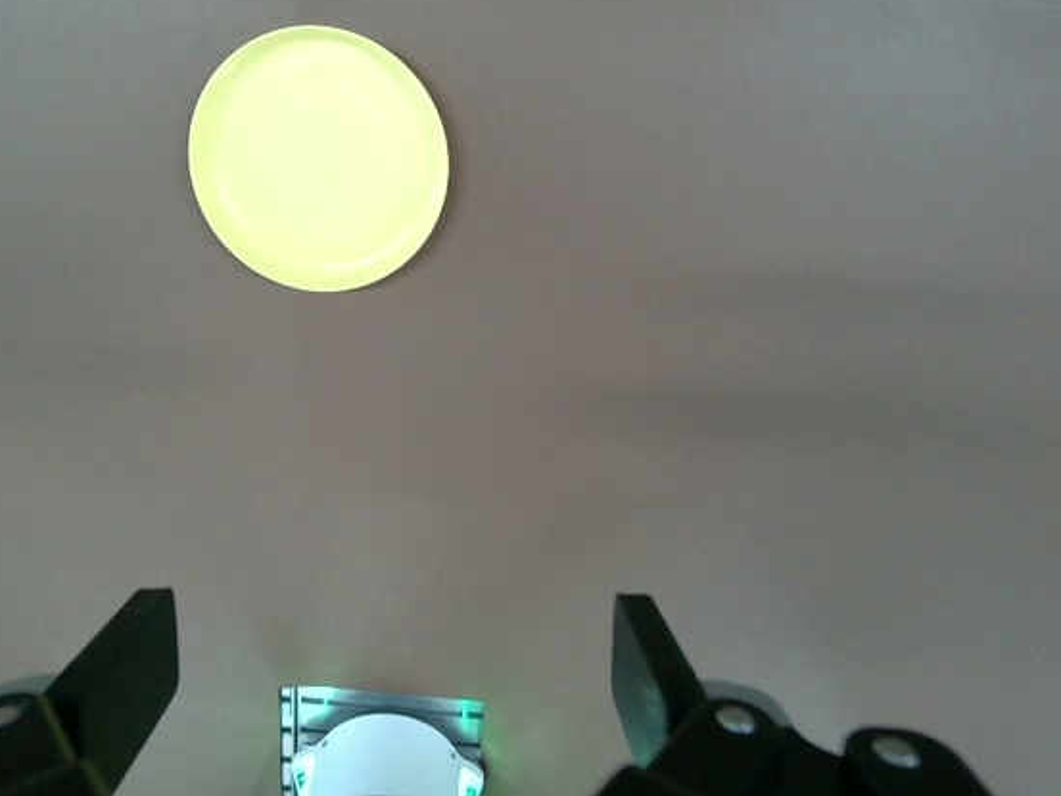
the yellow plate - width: 18.7 cm
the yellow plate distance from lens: 53.9 cm
